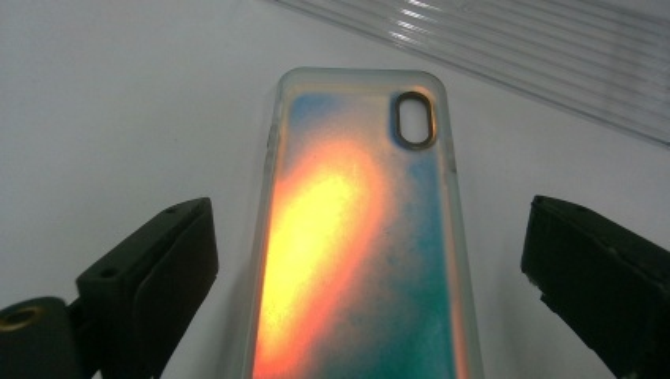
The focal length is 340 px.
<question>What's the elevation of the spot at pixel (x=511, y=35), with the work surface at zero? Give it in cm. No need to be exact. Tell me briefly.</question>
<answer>Measured up from the work surface, the spot at pixel (x=511, y=35) is at 0 cm.</answer>
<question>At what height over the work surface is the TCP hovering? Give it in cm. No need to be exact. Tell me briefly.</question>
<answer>The fingertips are 2 cm off the work surface.</answer>
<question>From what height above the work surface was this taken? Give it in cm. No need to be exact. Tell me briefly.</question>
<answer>The lens's height over the work surface is 12 cm.</answer>
